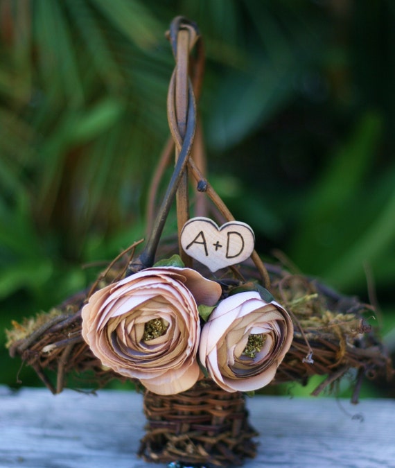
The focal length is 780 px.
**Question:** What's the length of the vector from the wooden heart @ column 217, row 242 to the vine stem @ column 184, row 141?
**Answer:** 1.9 in

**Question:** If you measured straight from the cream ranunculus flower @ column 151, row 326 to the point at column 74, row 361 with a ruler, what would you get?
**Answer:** 2.2 in

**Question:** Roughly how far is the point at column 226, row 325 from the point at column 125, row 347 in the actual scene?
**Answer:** 1.7 in

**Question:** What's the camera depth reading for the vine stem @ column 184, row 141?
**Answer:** 13.5 in

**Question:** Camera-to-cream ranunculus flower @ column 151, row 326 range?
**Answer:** 12.6 in

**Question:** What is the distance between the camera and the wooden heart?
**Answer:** 13.1 in

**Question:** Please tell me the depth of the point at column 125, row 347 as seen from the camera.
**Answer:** 12.6 in

